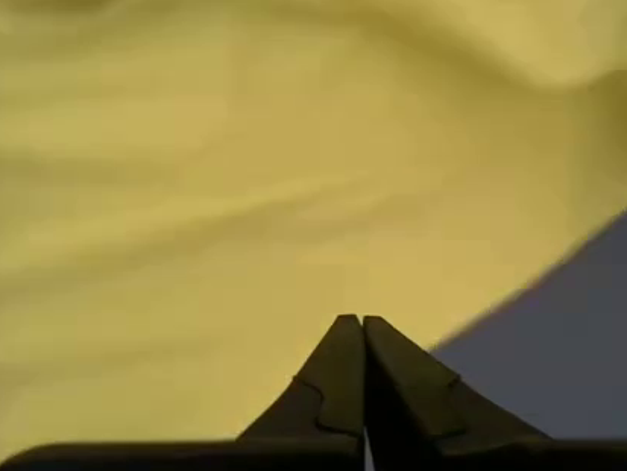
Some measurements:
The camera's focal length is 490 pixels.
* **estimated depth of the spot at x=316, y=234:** 208mm
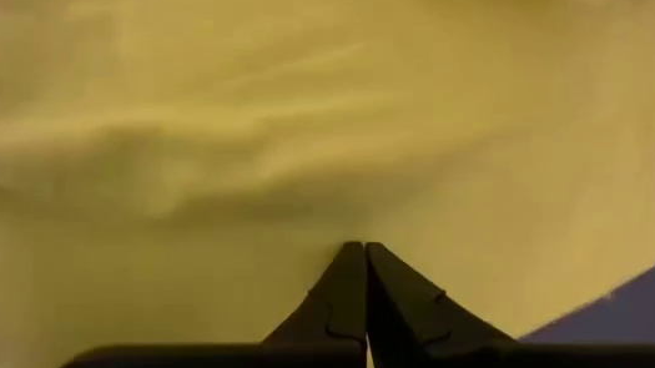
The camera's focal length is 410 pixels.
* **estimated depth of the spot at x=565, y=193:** 138mm
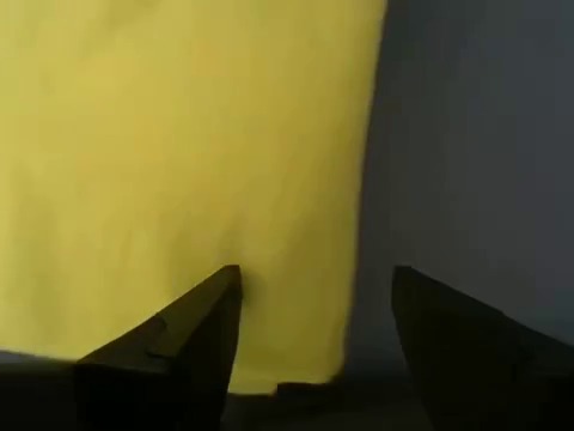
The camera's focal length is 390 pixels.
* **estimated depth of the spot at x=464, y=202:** 155mm
